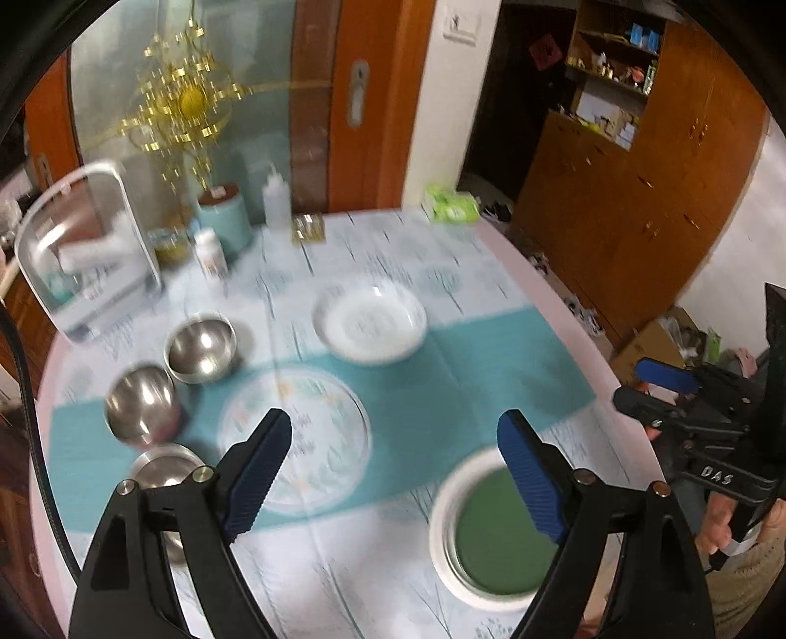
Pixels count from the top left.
1. How wide should I open the fingers to get around the plate seen at (x=367, y=322) (cm)?
17.6 centimetres
2. How far away from the viewer does the plain silver metal bowl seen at (x=200, y=349) sit (cm)?
38.0 centimetres
